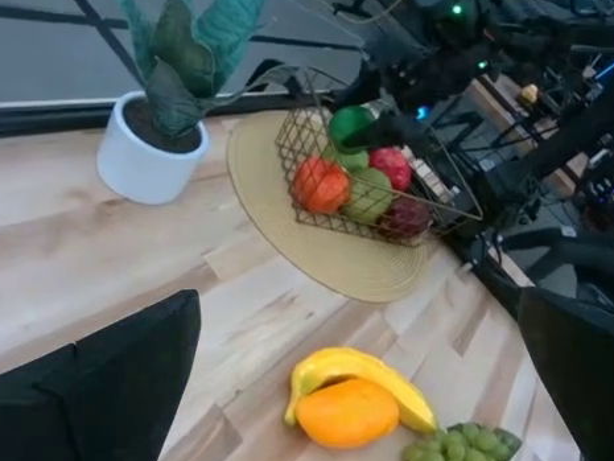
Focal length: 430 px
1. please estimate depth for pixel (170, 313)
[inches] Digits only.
3.6
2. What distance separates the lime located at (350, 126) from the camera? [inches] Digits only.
22.4
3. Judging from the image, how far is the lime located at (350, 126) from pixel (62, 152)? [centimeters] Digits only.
33.7
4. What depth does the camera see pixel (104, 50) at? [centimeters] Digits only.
195.3
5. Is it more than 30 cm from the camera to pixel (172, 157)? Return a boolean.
true
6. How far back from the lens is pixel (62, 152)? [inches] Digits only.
17.2
